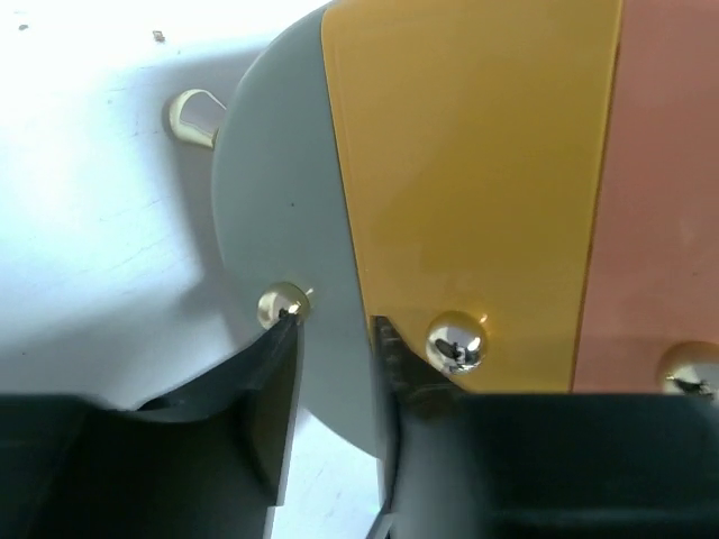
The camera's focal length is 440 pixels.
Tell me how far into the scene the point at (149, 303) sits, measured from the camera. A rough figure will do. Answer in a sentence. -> The camera is 201 mm from the point at (149, 303).
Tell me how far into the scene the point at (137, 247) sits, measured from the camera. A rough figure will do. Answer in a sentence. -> The camera is 193 mm from the point at (137, 247).
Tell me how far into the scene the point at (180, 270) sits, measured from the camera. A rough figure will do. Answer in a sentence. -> The camera is 215 mm from the point at (180, 270).
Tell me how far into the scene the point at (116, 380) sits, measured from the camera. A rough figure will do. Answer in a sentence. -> The camera is 190 mm from the point at (116, 380).
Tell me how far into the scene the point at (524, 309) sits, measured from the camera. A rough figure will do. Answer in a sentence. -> The camera is 148 mm from the point at (524, 309).
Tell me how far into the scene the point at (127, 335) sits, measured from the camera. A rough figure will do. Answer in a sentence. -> The camera is 193 mm from the point at (127, 335).
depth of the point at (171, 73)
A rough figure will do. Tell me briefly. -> Somewhere near 197 mm.
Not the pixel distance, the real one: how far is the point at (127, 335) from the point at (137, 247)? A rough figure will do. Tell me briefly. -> approx 39 mm
